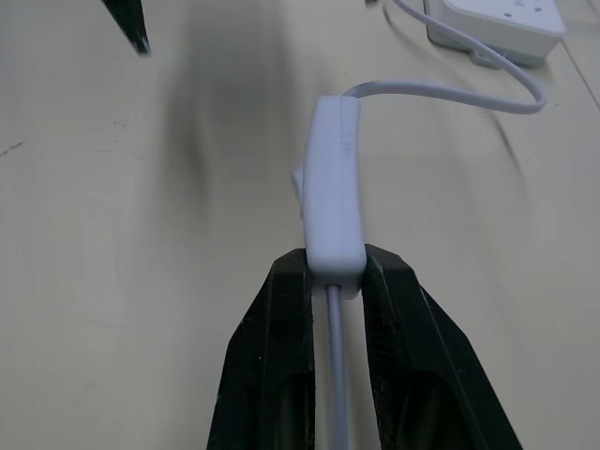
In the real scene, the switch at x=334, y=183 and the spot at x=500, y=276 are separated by 129 mm, point to point.
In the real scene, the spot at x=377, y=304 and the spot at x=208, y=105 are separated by 157 mm, point to point.
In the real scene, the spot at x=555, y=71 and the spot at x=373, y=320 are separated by 301 mm, point to point.
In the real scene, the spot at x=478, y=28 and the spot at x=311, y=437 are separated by 283 mm, point to point.
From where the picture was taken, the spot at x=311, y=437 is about 67 mm away.
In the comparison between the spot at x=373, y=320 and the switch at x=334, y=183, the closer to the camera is the spot at x=373, y=320.
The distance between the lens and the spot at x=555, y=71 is 275 mm.
